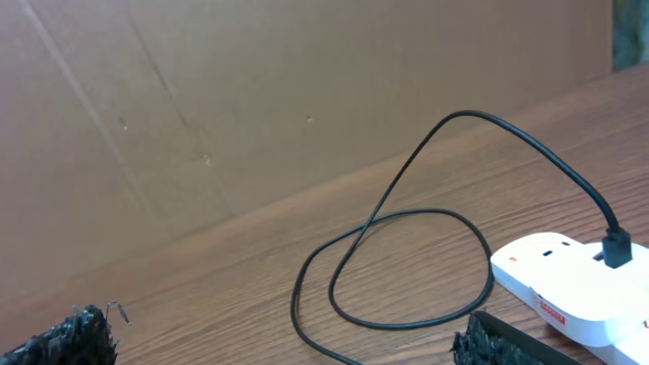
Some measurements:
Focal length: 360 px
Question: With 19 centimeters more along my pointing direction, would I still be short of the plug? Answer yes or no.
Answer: no

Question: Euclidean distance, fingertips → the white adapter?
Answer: roughly 21.3 centimeters

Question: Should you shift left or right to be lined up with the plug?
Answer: right

